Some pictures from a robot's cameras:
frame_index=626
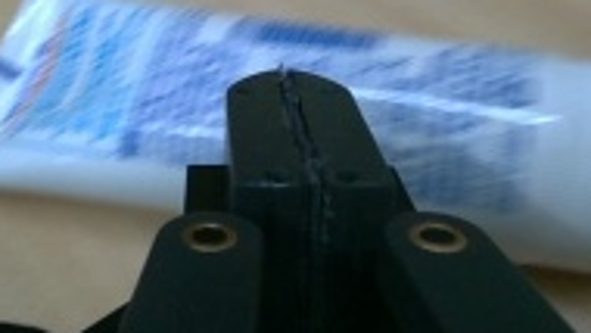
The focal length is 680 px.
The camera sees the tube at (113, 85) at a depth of 14.8cm.
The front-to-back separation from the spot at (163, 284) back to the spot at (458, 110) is 5.0cm.
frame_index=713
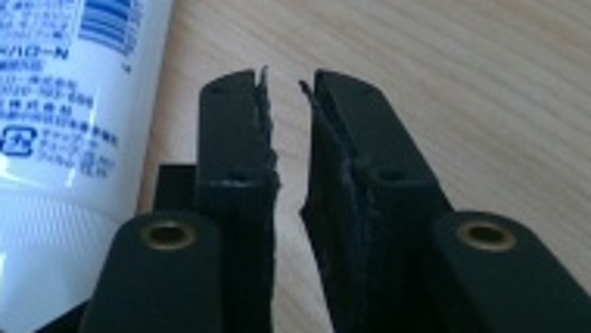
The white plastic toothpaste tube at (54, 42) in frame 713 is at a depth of 12.7cm.
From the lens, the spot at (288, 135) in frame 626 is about 8.8cm away.
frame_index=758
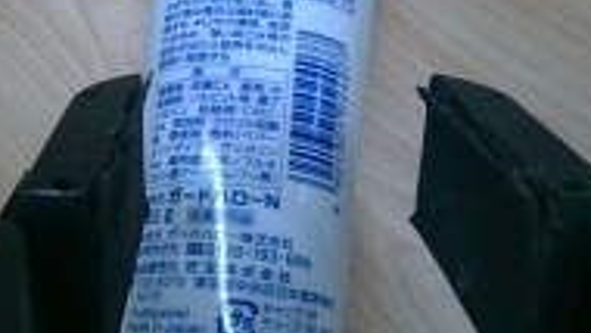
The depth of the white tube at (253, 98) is 12.5cm.
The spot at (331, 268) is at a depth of 12.3cm.
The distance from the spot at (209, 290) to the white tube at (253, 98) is 3.5cm.
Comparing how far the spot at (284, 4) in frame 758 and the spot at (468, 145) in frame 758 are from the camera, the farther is the spot at (284, 4) in frame 758.
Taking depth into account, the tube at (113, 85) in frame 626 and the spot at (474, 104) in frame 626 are 7.8cm apart.
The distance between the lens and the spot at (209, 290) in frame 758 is 11.3cm.
